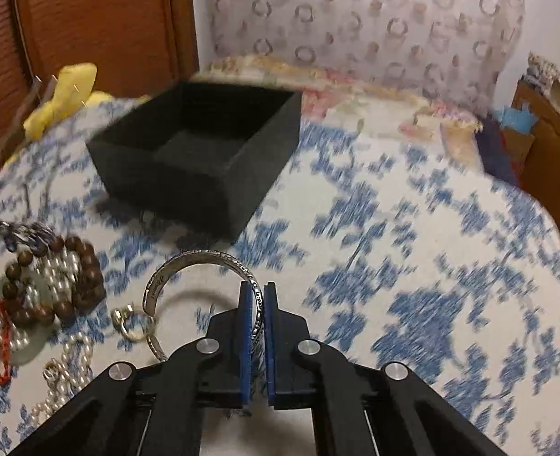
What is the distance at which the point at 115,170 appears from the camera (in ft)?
0.569

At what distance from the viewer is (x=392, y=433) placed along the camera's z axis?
0.051 meters

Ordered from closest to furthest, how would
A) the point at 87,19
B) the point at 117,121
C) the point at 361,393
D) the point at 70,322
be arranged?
1. the point at 361,393
2. the point at 70,322
3. the point at 117,121
4. the point at 87,19

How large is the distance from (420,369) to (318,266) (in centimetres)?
8.7

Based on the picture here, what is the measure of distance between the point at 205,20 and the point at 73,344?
2385 millimetres

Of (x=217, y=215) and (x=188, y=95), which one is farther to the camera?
(x=188, y=95)

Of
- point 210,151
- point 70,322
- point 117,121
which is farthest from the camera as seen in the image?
point 210,151

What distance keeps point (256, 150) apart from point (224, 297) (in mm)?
87

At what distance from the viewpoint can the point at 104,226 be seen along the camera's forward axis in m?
0.186

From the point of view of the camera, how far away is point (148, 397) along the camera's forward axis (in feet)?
0.194

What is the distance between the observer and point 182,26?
1.098 meters

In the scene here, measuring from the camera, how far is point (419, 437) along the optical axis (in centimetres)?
4.4

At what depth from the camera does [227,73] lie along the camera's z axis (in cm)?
111.6

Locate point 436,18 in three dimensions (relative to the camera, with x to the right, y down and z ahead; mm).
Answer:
(1056, -1330, 1220)

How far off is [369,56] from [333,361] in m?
2.056

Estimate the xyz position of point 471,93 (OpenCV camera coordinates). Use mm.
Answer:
(1359, -912, 1446)

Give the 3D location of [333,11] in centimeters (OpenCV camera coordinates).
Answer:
(39.3, -144.8, 146.0)

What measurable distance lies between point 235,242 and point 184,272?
0.125 ft

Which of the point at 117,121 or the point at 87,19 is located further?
the point at 87,19

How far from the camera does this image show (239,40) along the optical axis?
5.952 feet

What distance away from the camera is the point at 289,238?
0.600 feet

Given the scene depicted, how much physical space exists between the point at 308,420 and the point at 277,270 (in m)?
0.089

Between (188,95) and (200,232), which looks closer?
(200,232)
